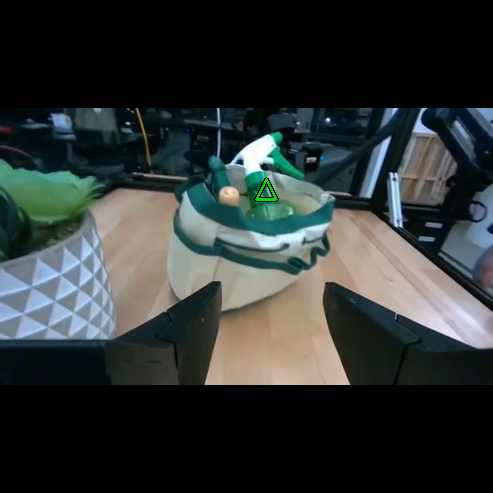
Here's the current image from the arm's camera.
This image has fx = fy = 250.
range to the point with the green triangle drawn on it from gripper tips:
23.8 cm.
